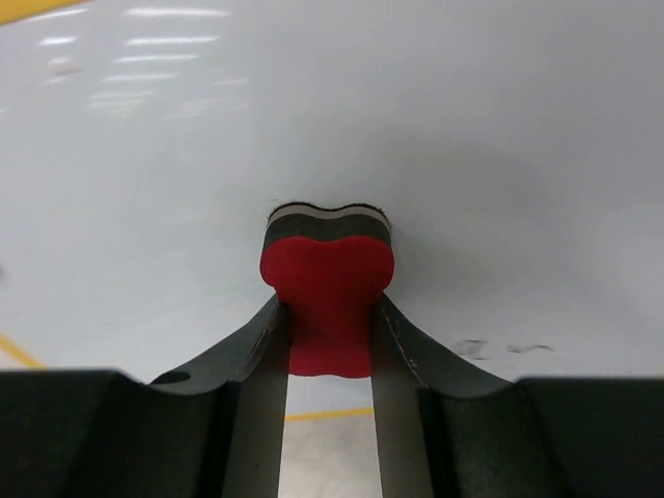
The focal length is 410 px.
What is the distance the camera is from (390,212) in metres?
0.136

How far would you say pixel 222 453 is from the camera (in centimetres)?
6.1

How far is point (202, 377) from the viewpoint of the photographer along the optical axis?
0.238 feet

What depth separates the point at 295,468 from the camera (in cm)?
23.2

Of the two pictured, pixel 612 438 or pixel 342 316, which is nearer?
pixel 612 438

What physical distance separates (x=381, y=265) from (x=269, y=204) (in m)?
0.043

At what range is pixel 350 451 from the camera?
0.749ft

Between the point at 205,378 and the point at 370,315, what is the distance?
6.7cm

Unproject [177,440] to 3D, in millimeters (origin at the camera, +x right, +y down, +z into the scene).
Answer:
(-19, 23, 49)

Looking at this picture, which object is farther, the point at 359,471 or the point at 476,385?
the point at 359,471

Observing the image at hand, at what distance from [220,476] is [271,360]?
0.128ft

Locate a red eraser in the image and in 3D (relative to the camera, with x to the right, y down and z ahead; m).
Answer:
(327, 296), at (-0.002, 0.013, 0.125)

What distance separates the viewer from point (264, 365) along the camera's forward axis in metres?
0.090

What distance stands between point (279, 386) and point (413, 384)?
0.056m

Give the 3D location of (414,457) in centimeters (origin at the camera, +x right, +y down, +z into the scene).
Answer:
(1.4, 3.5, 6.9)

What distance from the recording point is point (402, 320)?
11.2cm

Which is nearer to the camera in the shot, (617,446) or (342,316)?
(617,446)

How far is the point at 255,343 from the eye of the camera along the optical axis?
0.308 feet
